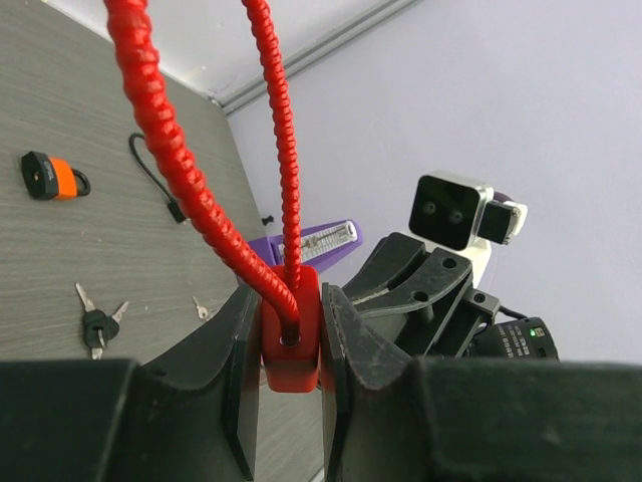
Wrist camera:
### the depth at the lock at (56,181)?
Its depth is about 42.4 centimeters.

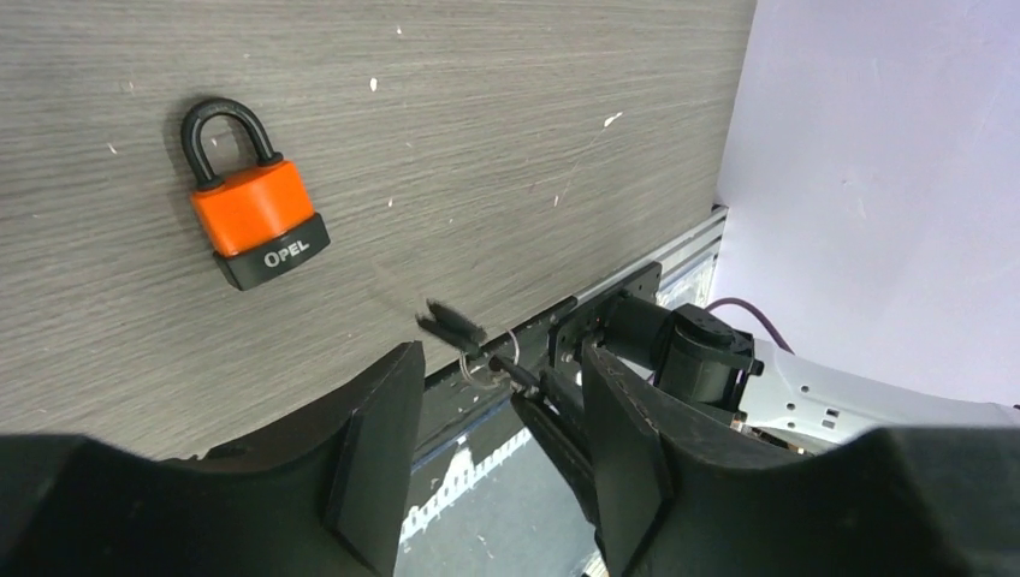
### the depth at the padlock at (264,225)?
Its depth is about 21.3 centimeters.

